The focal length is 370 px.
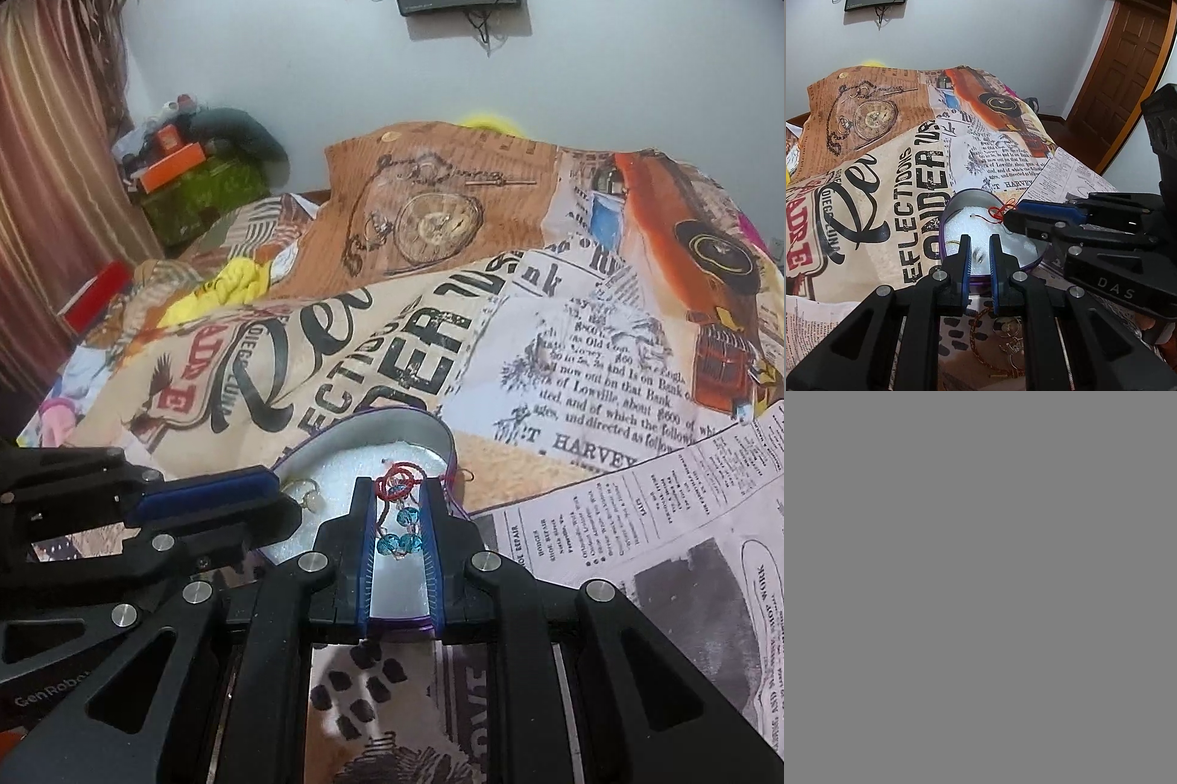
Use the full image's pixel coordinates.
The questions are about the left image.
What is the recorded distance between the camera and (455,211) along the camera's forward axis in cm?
48.2

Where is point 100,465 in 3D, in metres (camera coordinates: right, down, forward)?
(-0.113, 0.028, 0.110)

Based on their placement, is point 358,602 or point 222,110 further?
point 222,110

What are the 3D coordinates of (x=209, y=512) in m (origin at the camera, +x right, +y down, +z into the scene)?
(-0.057, 0.037, 0.102)

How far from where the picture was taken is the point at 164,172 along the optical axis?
1.08 m

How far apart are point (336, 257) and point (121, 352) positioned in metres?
0.52

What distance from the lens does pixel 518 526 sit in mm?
157

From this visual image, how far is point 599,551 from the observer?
13.6 cm

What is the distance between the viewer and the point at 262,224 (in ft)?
3.06

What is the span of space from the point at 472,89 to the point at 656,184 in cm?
88.1

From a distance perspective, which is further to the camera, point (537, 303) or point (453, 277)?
point (453, 277)

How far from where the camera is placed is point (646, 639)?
0.154ft

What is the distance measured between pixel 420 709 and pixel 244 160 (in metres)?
1.84

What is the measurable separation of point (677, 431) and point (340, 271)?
472 mm

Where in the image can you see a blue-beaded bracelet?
(401, 531)

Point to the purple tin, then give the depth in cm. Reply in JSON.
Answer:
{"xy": [452, 450], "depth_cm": 15.4}

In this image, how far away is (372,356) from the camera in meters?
0.24

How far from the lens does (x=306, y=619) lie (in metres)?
0.06

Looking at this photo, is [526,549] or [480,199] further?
[480,199]
